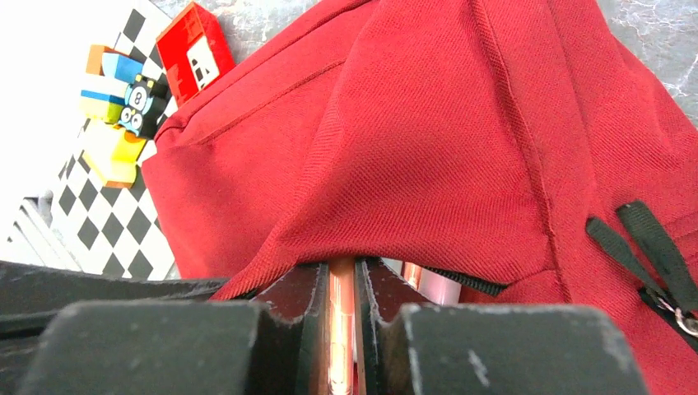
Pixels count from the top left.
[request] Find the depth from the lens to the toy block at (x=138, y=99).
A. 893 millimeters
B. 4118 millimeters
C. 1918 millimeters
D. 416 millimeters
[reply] D. 416 millimeters
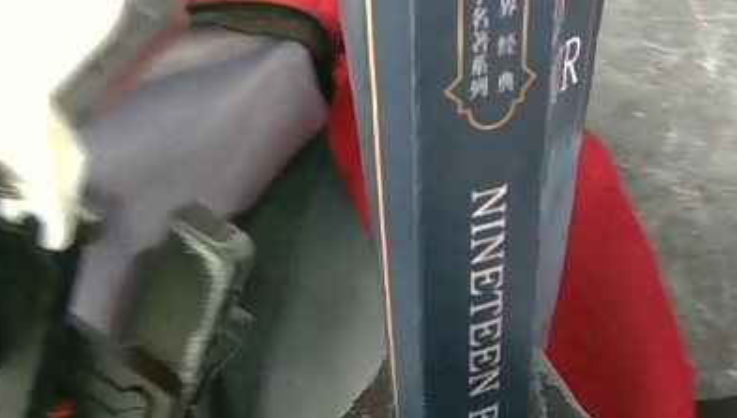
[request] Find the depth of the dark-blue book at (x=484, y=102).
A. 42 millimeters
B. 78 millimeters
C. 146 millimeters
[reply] B. 78 millimeters
